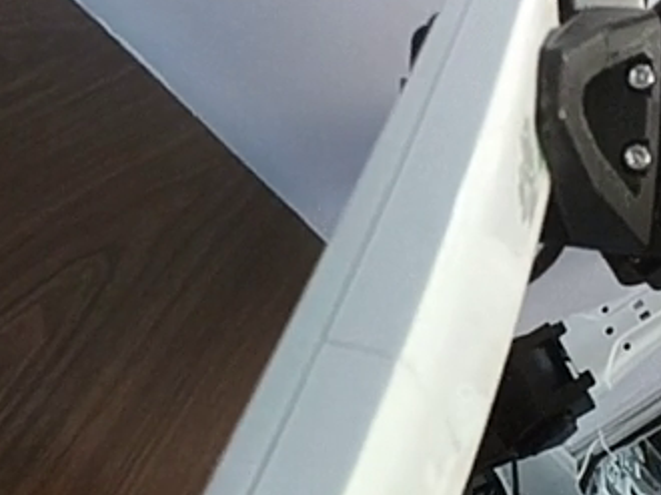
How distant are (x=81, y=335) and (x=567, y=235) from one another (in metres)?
0.29

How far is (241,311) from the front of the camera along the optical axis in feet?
1.66

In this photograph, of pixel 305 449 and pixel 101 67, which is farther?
pixel 101 67

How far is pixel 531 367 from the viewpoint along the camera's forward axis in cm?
49.9

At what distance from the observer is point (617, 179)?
150 mm

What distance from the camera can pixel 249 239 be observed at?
580 mm

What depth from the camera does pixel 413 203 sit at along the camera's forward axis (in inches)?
3.28

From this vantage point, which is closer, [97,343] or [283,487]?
[283,487]

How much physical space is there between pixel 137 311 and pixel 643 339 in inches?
14.51

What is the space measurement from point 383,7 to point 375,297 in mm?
614

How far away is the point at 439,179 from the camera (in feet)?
0.28

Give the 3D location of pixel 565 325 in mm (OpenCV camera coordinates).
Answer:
(181, 61, 496)

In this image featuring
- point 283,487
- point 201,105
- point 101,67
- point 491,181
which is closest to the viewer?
point 283,487

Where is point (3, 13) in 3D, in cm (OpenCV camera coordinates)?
(-28.3, -20.3, 51.4)

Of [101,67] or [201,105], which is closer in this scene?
[101,67]

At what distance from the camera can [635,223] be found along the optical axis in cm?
16.0

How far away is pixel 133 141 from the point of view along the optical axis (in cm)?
54.4

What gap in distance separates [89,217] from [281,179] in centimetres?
30.9

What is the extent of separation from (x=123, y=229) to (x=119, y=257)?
1.12 inches

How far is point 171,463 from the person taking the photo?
363 mm

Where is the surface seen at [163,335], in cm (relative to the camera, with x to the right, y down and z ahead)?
(-10.8, 5.8, 42.6)

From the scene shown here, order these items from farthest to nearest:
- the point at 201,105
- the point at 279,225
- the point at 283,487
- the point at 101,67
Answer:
1. the point at 201,105
2. the point at 279,225
3. the point at 101,67
4. the point at 283,487

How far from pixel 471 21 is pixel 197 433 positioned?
34.2 cm
